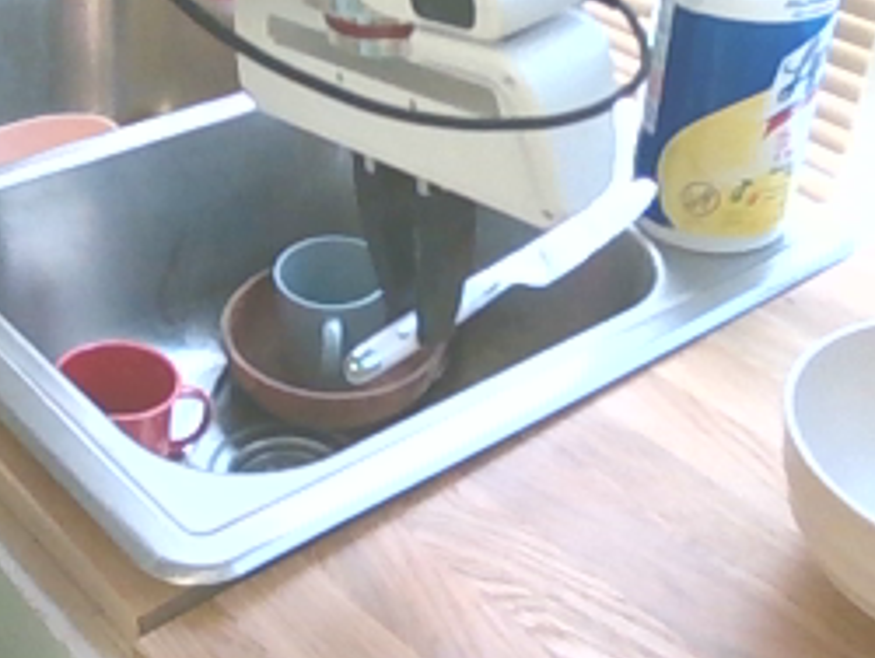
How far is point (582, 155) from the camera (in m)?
0.510
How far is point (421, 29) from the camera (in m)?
0.515
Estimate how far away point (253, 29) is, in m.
0.625
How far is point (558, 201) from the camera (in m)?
0.514
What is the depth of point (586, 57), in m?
0.499
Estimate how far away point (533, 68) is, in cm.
48.7
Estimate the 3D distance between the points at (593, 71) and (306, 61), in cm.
14.7
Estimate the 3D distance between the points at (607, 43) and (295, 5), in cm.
14.7
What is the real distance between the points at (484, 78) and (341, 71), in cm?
8.5
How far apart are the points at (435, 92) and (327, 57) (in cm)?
6.7
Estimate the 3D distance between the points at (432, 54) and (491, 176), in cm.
5.3
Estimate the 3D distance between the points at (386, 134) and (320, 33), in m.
0.054
